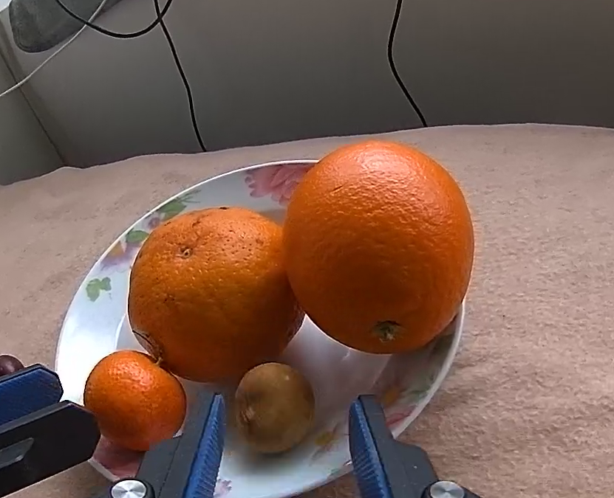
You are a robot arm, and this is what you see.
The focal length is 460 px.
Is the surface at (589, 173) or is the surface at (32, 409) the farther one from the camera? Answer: surface at (589, 173)
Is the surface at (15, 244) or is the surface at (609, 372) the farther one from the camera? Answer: surface at (15, 244)
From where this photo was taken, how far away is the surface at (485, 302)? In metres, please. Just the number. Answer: 0.186
